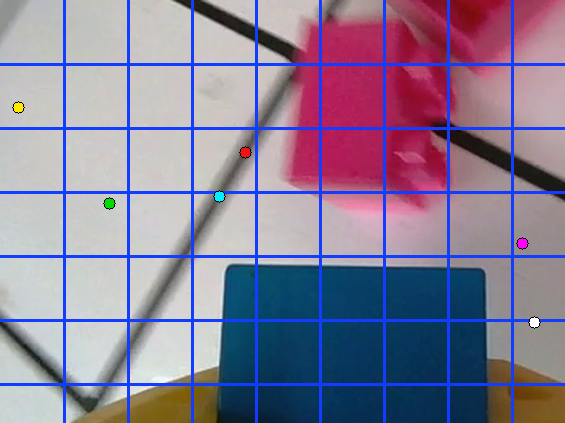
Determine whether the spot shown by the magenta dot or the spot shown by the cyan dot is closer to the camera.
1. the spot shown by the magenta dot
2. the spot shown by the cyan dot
1
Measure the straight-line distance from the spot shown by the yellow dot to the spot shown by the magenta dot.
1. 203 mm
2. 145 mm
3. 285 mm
2
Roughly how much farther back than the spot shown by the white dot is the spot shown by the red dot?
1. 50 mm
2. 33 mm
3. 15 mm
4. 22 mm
2
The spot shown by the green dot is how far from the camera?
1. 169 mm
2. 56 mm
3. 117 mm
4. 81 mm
1
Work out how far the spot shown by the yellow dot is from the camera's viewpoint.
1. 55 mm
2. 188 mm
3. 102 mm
2
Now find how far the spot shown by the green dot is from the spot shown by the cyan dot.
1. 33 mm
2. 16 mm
1
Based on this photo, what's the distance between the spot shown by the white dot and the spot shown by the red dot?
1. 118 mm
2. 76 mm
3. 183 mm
2
